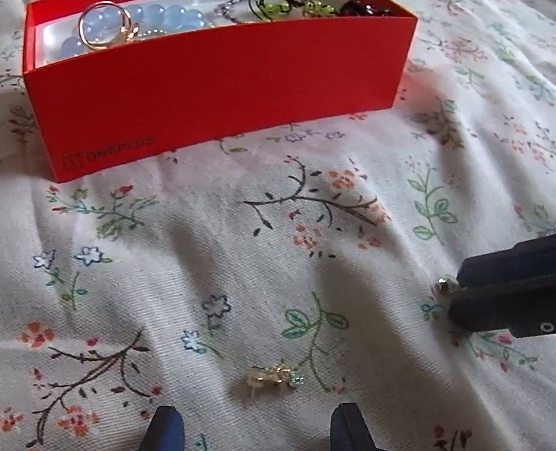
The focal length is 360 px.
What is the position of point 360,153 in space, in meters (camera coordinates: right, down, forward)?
(0.038, -0.033, 0.194)

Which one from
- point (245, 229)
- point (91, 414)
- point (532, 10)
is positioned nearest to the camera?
point (91, 414)

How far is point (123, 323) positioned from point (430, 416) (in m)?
0.10

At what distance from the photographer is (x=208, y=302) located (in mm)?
142

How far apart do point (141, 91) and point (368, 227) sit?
4.15 inches

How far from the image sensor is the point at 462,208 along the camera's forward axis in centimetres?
18.4

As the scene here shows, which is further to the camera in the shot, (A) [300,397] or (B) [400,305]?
(B) [400,305]

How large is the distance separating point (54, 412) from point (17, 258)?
0.205ft

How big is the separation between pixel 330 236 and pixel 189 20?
133 millimetres

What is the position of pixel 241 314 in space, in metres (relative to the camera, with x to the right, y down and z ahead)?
(-0.012, 0.030, 0.141)

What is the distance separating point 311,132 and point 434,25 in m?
0.20

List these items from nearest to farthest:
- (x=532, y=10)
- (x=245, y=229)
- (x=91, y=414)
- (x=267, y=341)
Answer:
1. (x=91, y=414)
2. (x=267, y=341)
3. (x=245, y=229)
4. (x=532, y=10)

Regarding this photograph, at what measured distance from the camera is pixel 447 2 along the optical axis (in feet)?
1.16

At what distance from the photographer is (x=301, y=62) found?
187 mm

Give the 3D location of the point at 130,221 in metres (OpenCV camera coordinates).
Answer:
(-0.056, -0.002, 0.158)

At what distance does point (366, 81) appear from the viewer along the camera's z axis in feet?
0.69

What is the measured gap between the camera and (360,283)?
5.96 inches

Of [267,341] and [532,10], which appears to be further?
[532,10]

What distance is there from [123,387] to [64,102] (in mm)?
110

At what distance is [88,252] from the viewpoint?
0.15 meters

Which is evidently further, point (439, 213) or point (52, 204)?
point (439, 213)

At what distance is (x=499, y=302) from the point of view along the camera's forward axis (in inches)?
5.10

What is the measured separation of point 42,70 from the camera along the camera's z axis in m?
0.14
